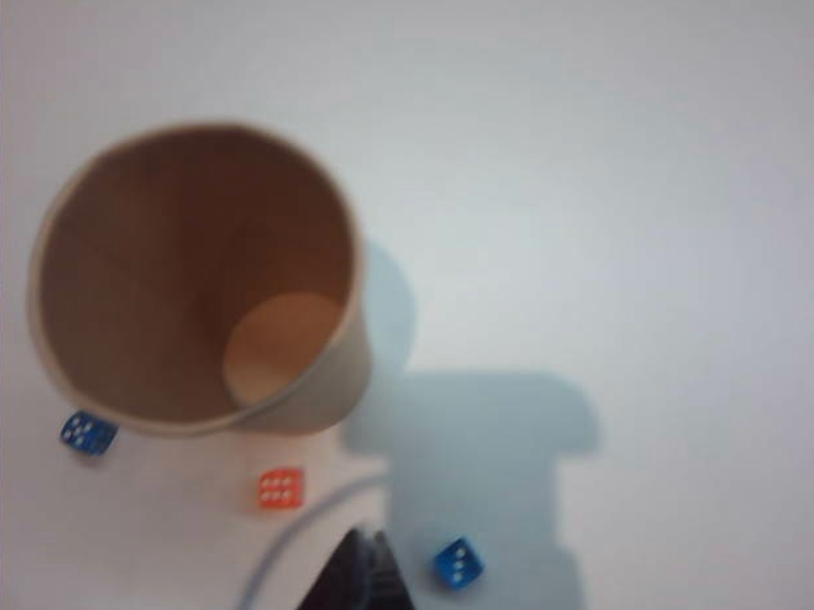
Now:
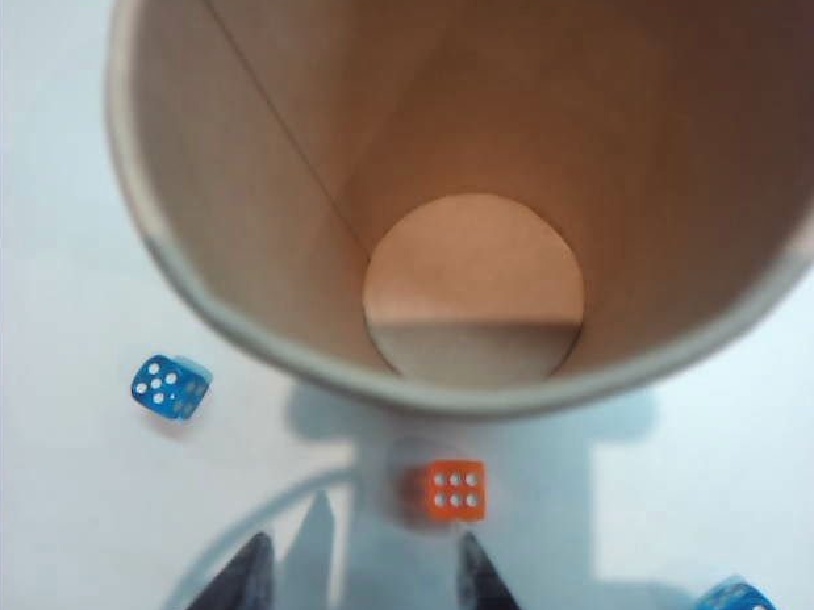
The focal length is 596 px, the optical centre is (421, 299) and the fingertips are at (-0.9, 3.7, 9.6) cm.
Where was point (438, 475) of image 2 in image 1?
[265, 481]
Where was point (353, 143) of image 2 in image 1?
[194, 281]
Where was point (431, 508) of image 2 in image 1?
[261, 504]
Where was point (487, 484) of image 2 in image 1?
[304, 485]
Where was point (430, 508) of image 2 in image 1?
[260, 502]
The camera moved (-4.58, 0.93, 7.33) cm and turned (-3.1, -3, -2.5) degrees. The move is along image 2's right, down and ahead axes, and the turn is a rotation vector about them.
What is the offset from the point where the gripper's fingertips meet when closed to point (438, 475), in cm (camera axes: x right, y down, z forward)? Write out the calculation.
Same point in image 1: (265, 481)
Lens distortion: small
Without the rotation = (265, 481) rotated by (3.1, 3, 2.5) degrees = (293, 438)
Shift in x = 293 − 438 = -145 px
Pixels from centre = 293 − 421 = -128 px
Depth = (focal length × move right − pixels from centre × move ahead) ÷ shift = (596 × (-4.58) − (-128) × 7.33) ÷ (-145) = (-2729.68 − (-938.24)) ÷ (-145) = -1791.44 ÷ (-145) = 12.4 cm
Right of the camera = (x − centre x) × depth ÷ focal length = (438 − 421) × 12.4 ÷ 596 = 0.4 cm
Down from the camera = (y − centre y) × depth ÷ focal length = (475 − 299) × 12.4 ÷ 596 = 3.7 cm
Offset = (right, down, depth) − fingertips = (0.4, 3.7, 12.4) − (-0.9, 3.7, 9.6) = (1.3, 0.0, 2.8) cm
Between the fingers? no
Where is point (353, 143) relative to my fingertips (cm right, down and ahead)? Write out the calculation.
Same point in image 1: (194, 281)
Lens distortion: small
Without the rotation = (194, 281) rotated by (3.1, 3, 2.5) degrees = (230, 240)
Shift in x = 230 − 353 = -123 px
Pixels from centre = 230 − 421 = -191 px
Depth = (focal length × move right − pixels from centre × move ahead) ÷ shift = (596 × (-4.58) − (-191) × 7.33) ÷ (-123) = (-2729.68 − (-1400.03)) ÷ (-123) = -1329.65 ÷ (-123) = 10.8 cm
Right of the camera = (x − centre x) × depth ÷ focal length = (353 − 421) × 10.8 ÷ 596 = -1.2 cm
Down from the camera = (y − centre y) × depth ÷ focal length = (143 − 299) × 10.8 ÷ 596 = -2.8 cm
Offset = (right, down, depth) − fingertips = (-1.2, -2.8, 10.8) − (-0.9, 3.7, 9.6) = (-0.3, -6.5, 1.2) cm
Between the fingers? no
